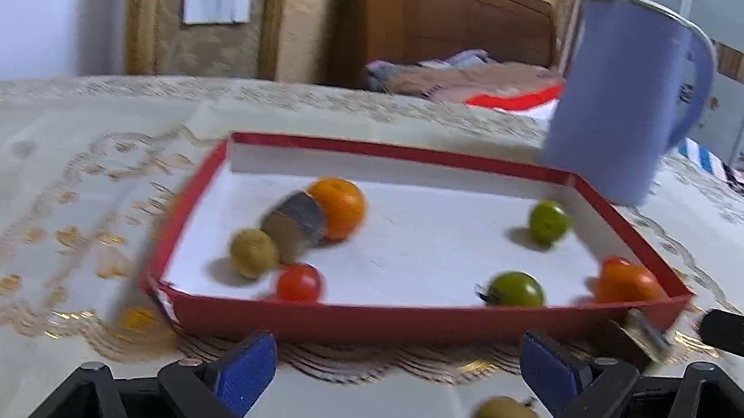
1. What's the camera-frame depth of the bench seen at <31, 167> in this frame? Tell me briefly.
Looks like 29.2 cm.
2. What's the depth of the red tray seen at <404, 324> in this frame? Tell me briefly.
Looks like 20.5 cm.
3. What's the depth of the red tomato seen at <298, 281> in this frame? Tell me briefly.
Looks like 21.4 cm.
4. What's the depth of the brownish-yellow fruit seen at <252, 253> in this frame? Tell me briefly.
Looks like 23.0 cm.
